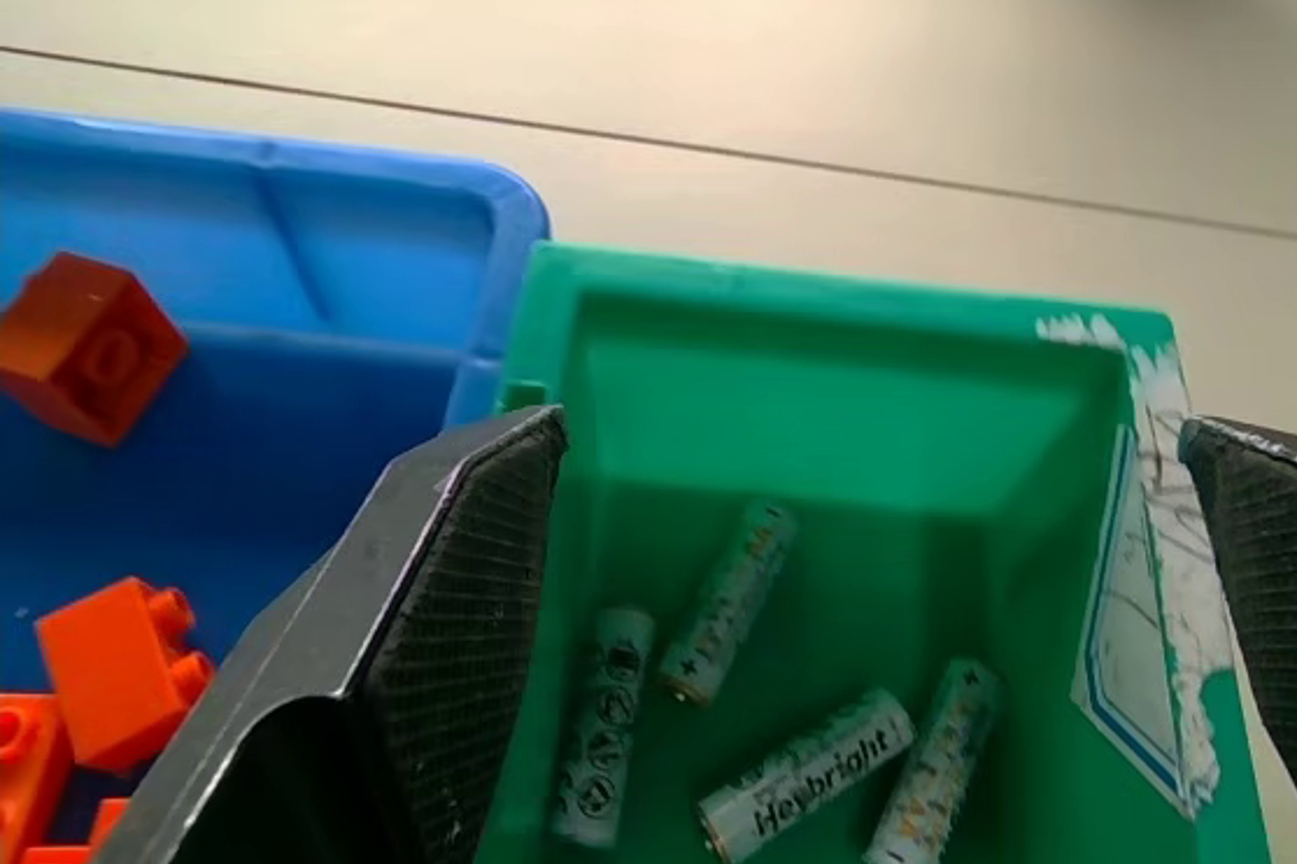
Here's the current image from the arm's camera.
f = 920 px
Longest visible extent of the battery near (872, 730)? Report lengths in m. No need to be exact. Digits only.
0.05
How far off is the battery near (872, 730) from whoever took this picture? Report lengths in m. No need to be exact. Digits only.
0.19
